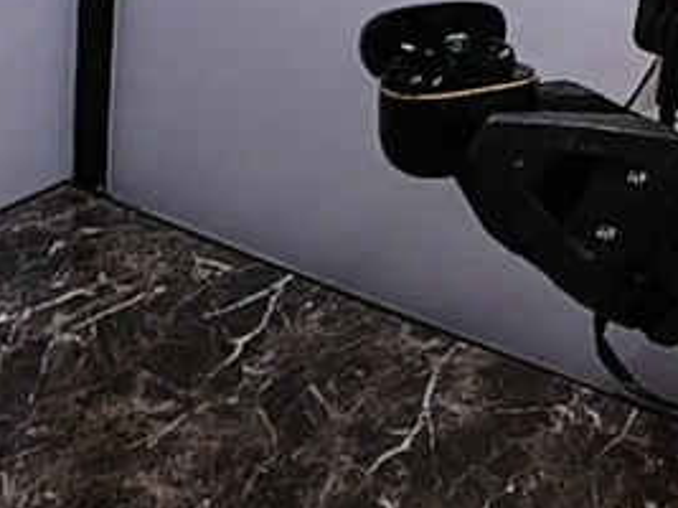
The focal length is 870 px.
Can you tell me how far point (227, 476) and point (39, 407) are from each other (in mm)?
151

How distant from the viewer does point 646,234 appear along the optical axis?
282mm

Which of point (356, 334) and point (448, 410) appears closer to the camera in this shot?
point (448, 410)

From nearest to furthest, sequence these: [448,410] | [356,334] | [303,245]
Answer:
1. [448,410]
2. [356,334]
3. [303,245]

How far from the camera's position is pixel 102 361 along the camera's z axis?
26.41 inches

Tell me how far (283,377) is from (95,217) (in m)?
0.316

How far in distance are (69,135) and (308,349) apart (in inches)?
16.97

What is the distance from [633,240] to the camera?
0.282 m

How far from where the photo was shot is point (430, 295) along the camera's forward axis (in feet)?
2.852

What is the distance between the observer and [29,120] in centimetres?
90.0

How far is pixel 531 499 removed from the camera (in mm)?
598

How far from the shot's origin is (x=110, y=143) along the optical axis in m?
1.005

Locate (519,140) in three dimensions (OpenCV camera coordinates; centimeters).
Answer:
(5.4, -3.4, 25.7)

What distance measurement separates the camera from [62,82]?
0.930 metres

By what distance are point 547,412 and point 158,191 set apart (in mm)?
527

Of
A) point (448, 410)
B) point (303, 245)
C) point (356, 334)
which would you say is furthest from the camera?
point (303, 245)

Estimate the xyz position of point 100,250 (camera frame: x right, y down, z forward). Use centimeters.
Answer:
(-23.1, -0.3, 82.4)

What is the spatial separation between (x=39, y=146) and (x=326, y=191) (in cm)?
32.9

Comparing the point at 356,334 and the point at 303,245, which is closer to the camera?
the point at 356,334

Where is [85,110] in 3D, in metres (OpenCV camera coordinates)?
(-0.294, -0.165, 0.970)

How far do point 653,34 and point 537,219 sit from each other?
93 mm

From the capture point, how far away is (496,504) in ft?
1.935
